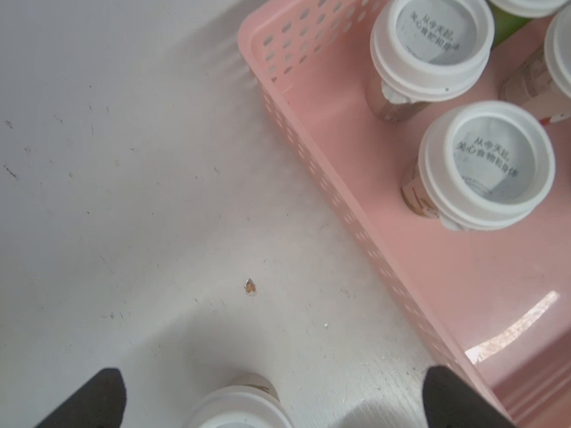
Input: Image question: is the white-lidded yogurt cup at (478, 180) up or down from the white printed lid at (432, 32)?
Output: down
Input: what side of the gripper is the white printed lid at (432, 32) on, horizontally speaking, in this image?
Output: right
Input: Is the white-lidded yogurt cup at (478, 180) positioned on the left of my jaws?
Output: no
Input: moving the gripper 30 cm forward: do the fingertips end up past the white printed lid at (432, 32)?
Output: yes
